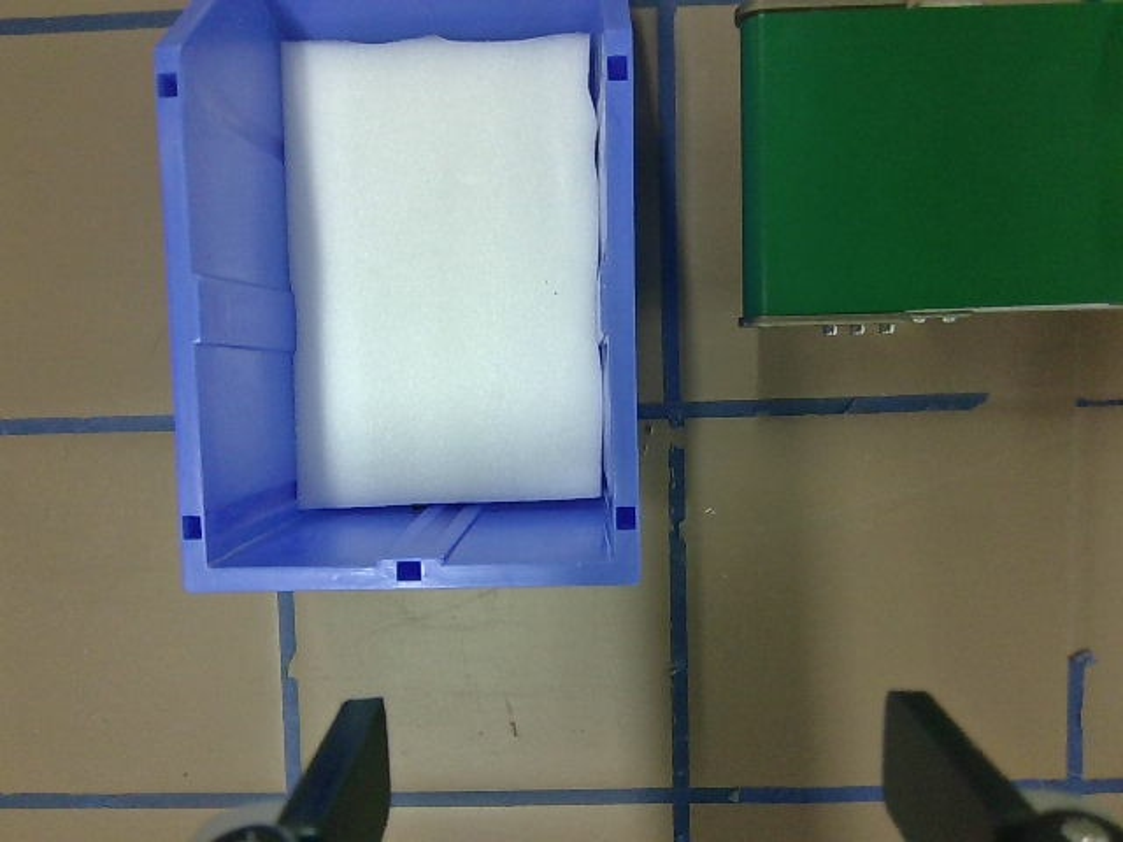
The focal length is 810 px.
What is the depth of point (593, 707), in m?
0.498
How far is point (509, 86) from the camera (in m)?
0.444
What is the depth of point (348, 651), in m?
0.500
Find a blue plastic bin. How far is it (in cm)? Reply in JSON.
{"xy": [248, 535], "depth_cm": 39.5}
